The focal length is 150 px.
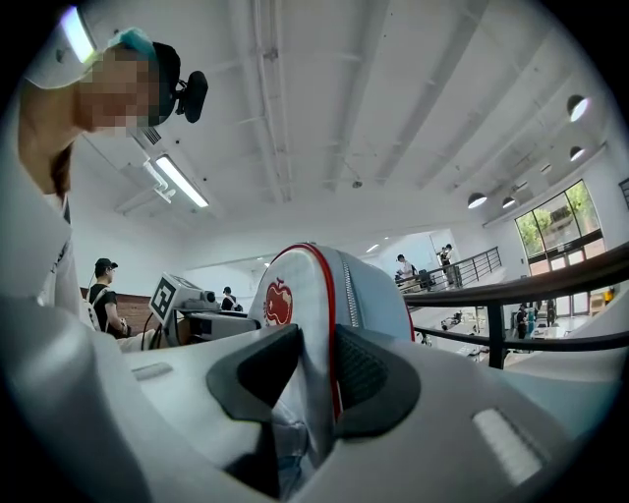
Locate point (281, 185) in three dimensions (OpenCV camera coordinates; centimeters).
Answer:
(-67.8, -143.4, 300.3)

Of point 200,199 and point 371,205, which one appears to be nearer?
point 200,199

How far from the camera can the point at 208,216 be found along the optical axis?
11.022ft

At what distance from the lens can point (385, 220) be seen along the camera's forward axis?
3.93 metres

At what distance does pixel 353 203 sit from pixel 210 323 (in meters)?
4.23

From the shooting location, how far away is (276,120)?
1.78m

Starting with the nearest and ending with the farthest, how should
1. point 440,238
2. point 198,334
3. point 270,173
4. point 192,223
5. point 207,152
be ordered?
point 198,334 → point 207,152 → point 270,173 → point 192,223 → point 440,238

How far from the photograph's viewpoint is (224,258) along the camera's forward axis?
134.07 inches

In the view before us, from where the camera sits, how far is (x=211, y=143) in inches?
70.90

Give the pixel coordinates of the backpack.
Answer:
(323, 305)

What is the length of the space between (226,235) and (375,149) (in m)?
4.17

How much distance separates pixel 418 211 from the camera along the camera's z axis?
4054 mm

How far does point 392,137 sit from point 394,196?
194.5 cm

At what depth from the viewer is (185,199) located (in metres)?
2.49

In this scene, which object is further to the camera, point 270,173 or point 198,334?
point 270,173

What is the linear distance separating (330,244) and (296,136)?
246.9cm

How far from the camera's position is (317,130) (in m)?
2.20

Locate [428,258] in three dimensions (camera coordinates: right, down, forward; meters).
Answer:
(4.806, 0.295, 5.255)
